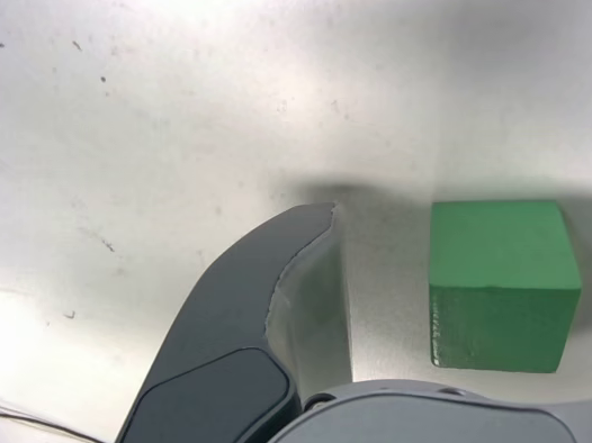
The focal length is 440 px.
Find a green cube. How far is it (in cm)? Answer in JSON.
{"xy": [505, 286], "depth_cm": 11.9}
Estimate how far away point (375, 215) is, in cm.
15.8
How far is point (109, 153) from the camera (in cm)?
16.0
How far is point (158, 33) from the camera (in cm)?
12.7
